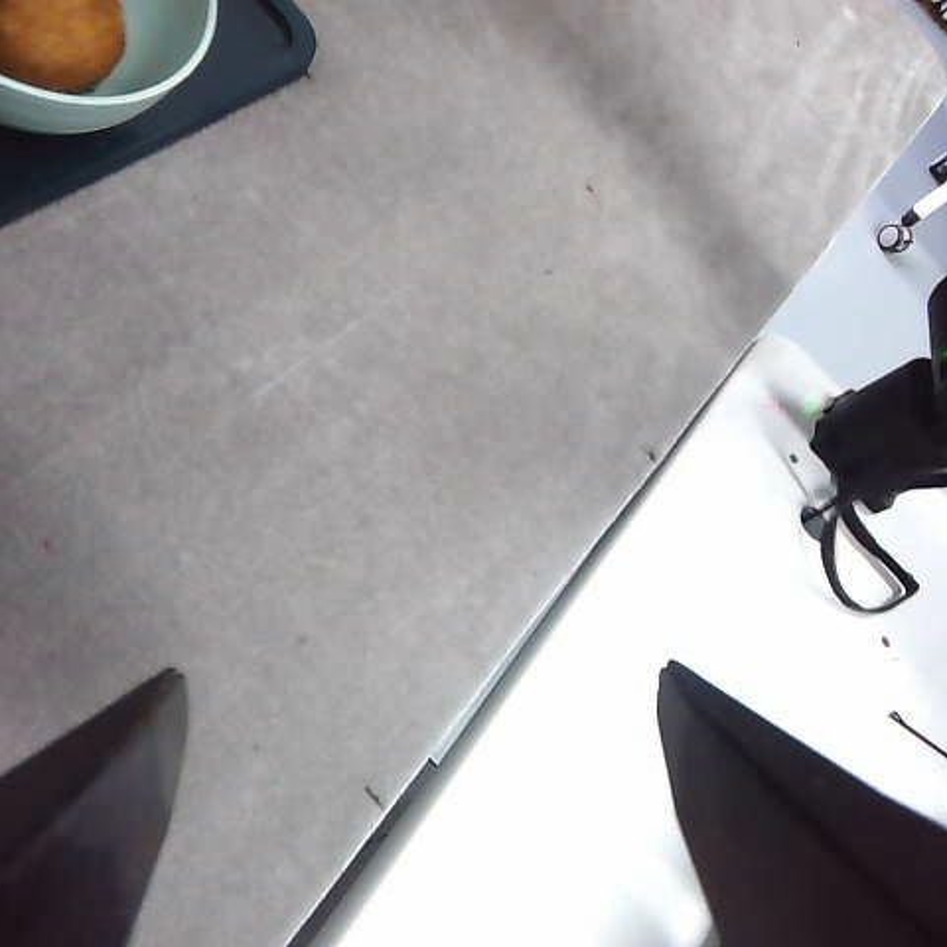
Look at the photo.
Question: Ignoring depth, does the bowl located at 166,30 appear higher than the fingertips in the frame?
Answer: yes

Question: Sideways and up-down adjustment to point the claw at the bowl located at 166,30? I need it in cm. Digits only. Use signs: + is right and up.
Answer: [-10.1, 11.0]

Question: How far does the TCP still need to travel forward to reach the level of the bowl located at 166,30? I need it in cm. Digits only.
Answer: 28.2

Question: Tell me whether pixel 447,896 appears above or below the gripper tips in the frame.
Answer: below

